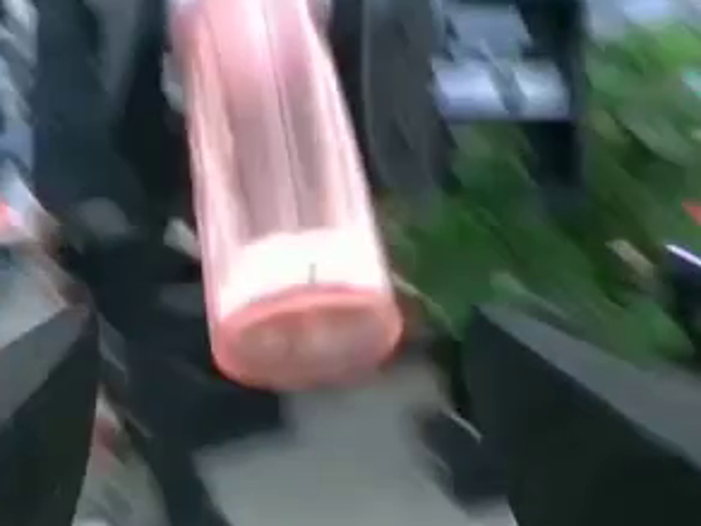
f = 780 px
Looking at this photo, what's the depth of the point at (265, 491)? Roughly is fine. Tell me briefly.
Relative to the camera, the point at (265, 491) sits at a depth of 313 centimetres.
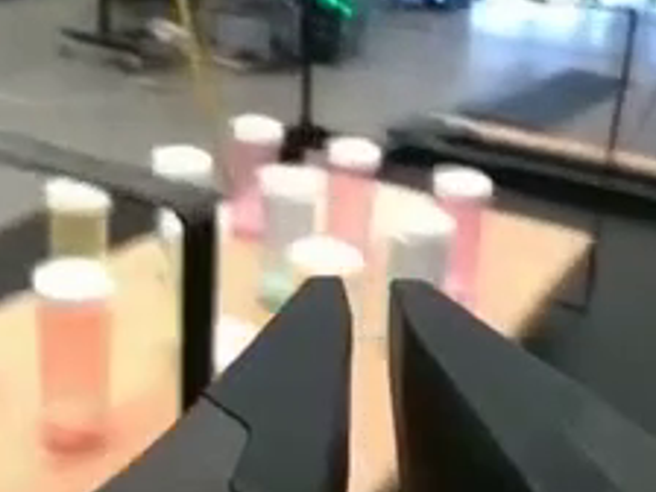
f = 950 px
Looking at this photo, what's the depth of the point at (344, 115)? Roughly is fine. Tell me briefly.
Relative to the camera, the point at (344, 115) sits at a depth of 402 centimetres.
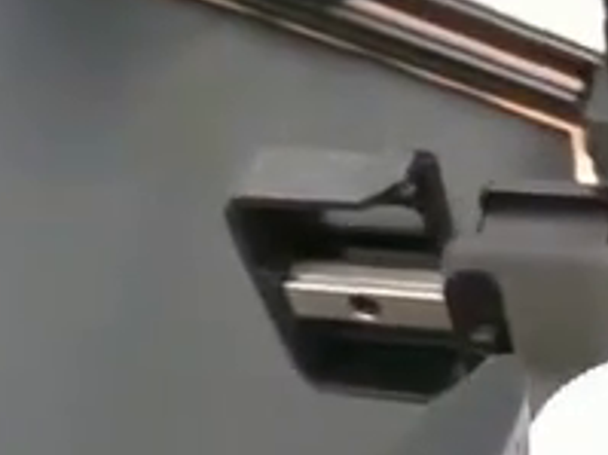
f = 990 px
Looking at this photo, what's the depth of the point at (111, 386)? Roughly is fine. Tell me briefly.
Relative to the camera, the point at (111, 386) sits at a depth of 45 centimetres.
